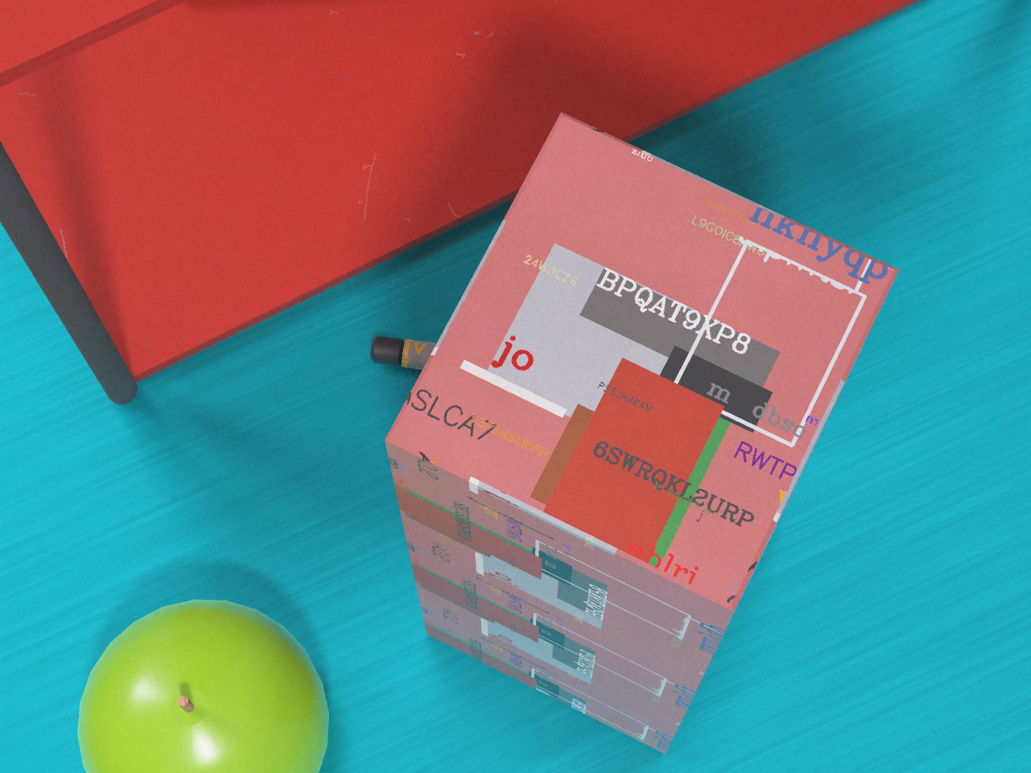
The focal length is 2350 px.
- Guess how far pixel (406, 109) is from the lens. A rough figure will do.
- I'd estimate 64 cm.
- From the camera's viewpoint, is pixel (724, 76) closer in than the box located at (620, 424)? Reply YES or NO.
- NO.
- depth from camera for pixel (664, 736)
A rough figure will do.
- Approximately 57 cm.
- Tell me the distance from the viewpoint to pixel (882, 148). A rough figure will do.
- Maybe 64 cm.
